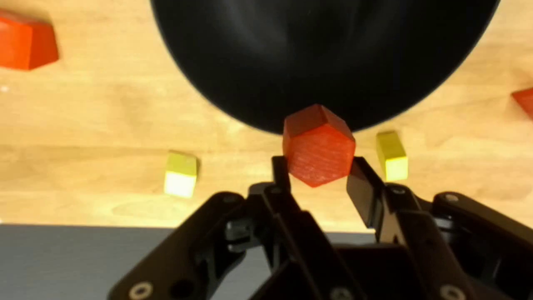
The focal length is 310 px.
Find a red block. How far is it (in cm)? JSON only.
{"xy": [320, 152], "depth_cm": 15.6}
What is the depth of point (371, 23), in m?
0.21
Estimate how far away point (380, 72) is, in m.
0.21
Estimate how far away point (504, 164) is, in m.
0.31
